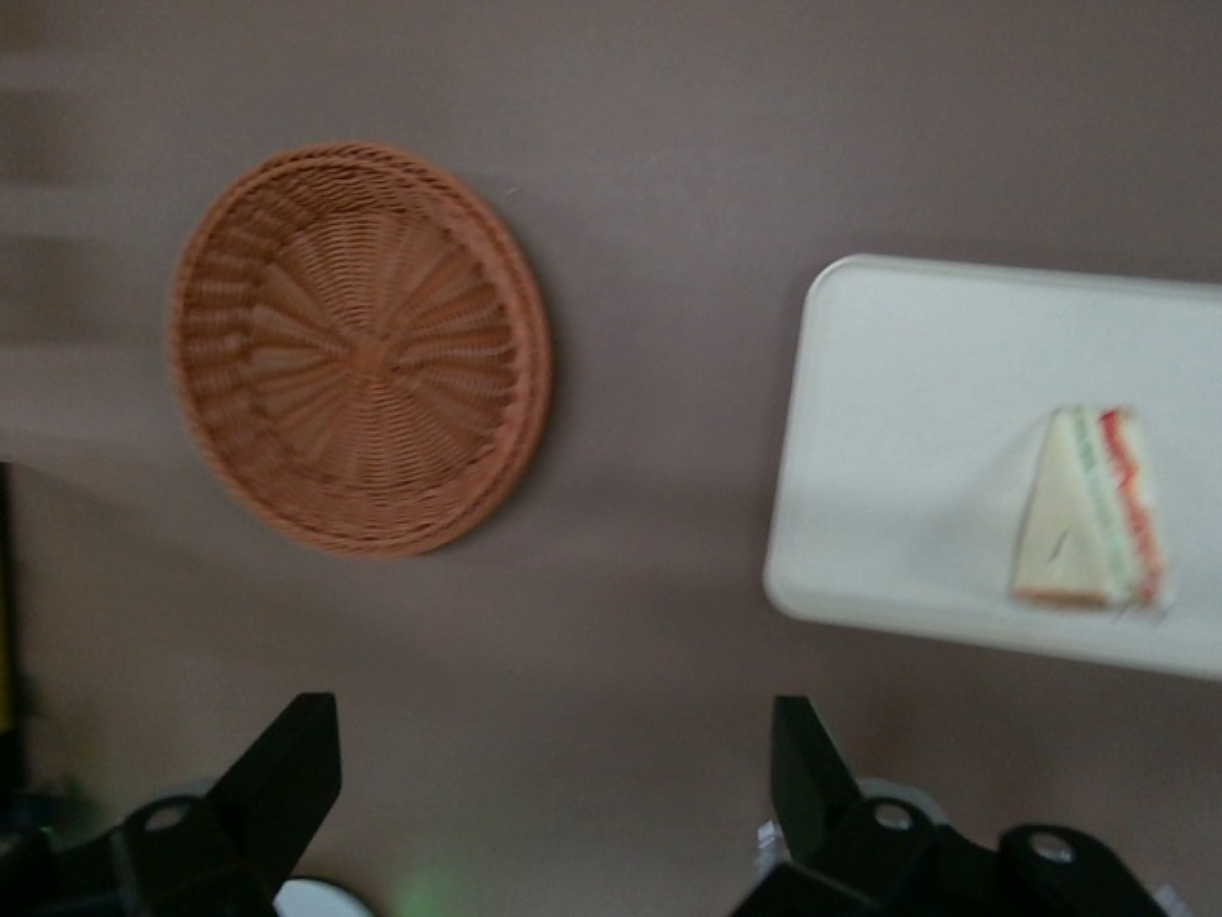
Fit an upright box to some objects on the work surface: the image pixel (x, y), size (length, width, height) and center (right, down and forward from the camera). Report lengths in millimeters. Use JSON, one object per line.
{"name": "brown wicker basket", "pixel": [359, 348], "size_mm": [284, 283, 55], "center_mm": [-182, -74, 554]}

